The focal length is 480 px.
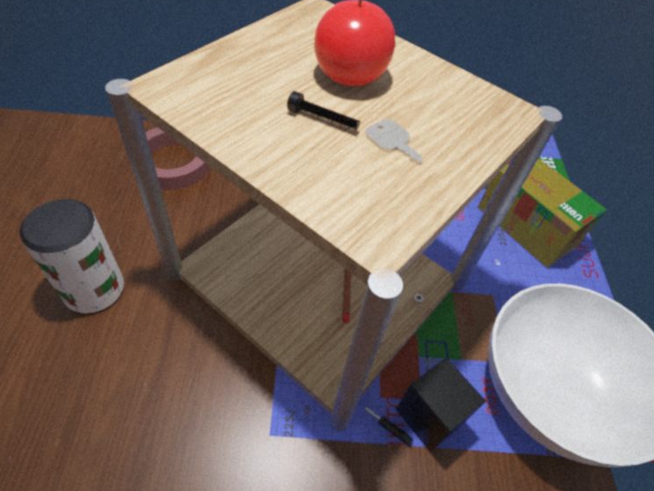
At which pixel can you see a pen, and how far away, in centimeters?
[346, 296], 54.8 centimeters

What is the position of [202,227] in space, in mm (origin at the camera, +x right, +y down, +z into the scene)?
(-161, -23, 618)

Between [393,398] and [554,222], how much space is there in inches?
11.34

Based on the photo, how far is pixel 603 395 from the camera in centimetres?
51.8

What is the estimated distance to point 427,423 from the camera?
0.45 m

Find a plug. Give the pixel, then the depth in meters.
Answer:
(391, 427), 0.478 meters

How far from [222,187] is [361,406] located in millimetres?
346

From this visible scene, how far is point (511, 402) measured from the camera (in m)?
0.44

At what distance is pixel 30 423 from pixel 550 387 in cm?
52.9

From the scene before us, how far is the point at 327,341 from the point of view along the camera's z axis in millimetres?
522

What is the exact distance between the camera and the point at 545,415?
0.50 metres

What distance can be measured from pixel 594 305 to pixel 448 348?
0.16 metres

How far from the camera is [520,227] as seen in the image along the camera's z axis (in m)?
0.63

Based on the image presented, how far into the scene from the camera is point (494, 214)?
478 mm

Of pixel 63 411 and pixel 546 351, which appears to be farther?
pixel 546 351

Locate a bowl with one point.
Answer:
(584, 376)

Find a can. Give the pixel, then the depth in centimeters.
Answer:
(73, 254), 45.1 centimeters

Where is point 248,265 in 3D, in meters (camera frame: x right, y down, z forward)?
(-0.094, 0.024, 0.572)

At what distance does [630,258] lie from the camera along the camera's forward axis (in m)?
1.44

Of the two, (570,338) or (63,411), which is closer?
(63,411)

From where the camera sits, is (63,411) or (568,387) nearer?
(63,411)
